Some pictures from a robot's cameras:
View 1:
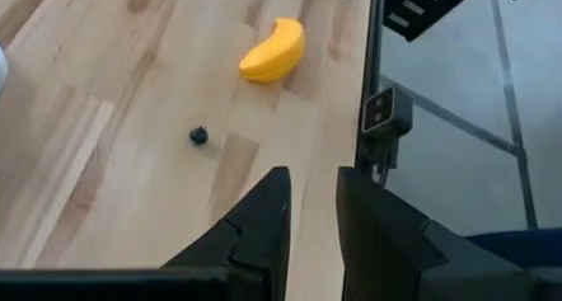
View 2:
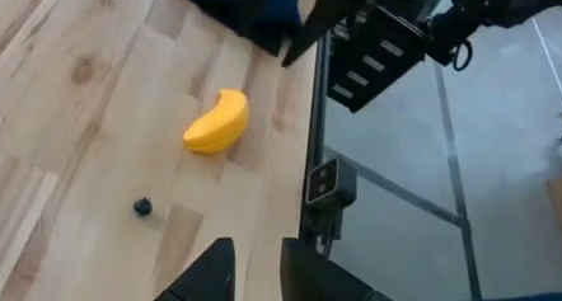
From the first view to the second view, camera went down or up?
up
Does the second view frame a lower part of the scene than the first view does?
no
